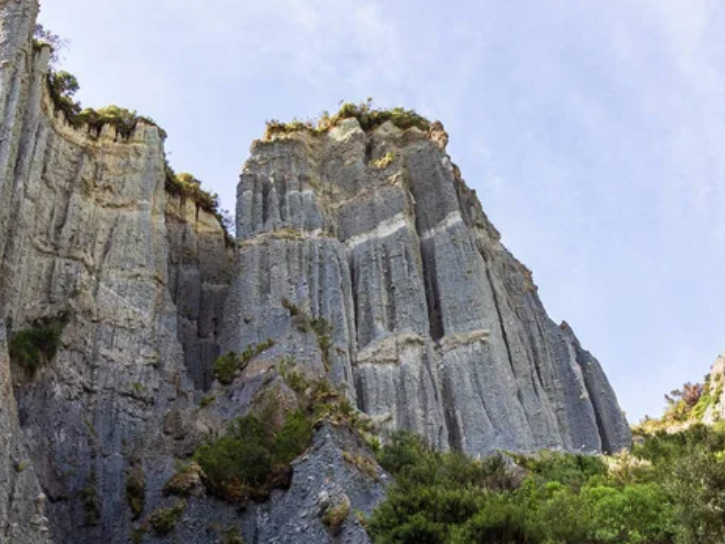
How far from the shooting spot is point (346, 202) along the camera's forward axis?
48.1 meters

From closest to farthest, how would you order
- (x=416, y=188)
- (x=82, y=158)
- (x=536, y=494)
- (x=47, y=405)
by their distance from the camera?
1. (x=536, y=494)
2. (x=47, y=405)
3. (x=82, y=158)
4. (x=416, y=188)

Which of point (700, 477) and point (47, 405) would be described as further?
point (47, 405)

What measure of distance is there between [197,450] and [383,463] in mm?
5236

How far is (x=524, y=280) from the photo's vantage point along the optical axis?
4874 centimetres

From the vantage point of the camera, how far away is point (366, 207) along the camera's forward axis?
4754 cm

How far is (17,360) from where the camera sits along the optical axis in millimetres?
30483

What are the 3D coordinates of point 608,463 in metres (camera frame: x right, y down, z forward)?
(7.23, 5.63, 27.83)

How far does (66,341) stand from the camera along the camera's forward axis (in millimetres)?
33202

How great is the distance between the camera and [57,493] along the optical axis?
27.2 m

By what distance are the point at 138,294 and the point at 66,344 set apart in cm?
477

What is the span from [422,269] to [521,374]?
286 inches

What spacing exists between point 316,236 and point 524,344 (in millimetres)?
10948

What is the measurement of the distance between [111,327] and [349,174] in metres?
18.1

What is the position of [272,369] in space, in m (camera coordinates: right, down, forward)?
(-3.07, 3.34, 32.29)

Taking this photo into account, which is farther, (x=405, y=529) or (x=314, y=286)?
(x=314, y=286)

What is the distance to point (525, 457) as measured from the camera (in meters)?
33.9

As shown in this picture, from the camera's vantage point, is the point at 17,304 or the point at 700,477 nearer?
the point at 700,477

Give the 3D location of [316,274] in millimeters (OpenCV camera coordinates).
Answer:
(-2092, 109, 43018)

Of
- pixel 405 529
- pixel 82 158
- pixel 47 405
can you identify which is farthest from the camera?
pixel 82 158

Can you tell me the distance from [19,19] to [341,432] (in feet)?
76.7

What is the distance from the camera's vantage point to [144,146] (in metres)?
43.9

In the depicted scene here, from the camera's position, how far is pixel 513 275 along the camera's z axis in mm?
48145
